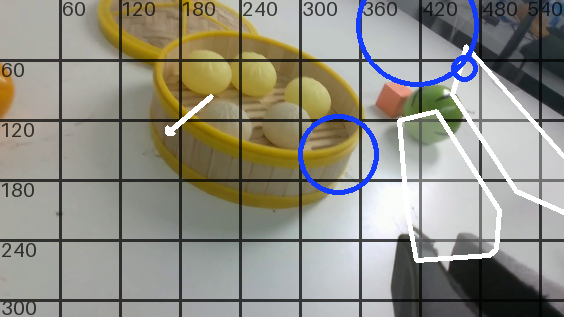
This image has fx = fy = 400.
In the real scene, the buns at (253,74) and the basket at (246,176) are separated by 14.5 centimeters, point to point.
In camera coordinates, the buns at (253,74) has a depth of 44.6 centimeters.
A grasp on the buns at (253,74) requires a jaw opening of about 5.1 centimeters.
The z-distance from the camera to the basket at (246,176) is 35.4 centimeters.
